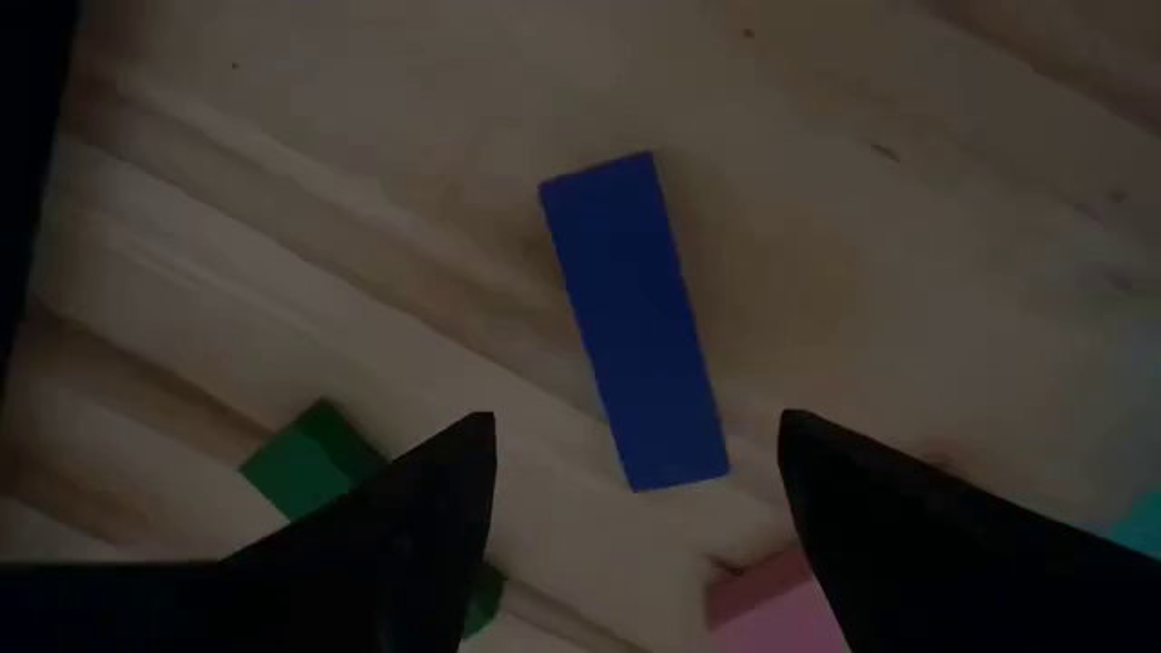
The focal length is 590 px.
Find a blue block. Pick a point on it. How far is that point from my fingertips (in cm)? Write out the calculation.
Where the fingertips would meet: at (639, 435), depth ≈ 11.0 cm
Blue block: at (603, 202), depth ≈ 11.5 cm
Ahead = object depth − fingertip depth = 11.5 − 11.0 = 0.5 cm
Right of the fingertips ≈ -0.6 cm
Down from the fingertips ≈ -4.5 cm
Distance = √(ahead² + right² + down²) = √(0.5² + (-0.6)² + (-4.5)²) = 4.6 cm
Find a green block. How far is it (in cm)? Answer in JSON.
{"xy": [316, 461], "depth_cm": 14.2}
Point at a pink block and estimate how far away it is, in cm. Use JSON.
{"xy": [771, 615], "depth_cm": 14.8}
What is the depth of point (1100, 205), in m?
0.121
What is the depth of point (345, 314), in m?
0.141
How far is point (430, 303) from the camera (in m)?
0.139
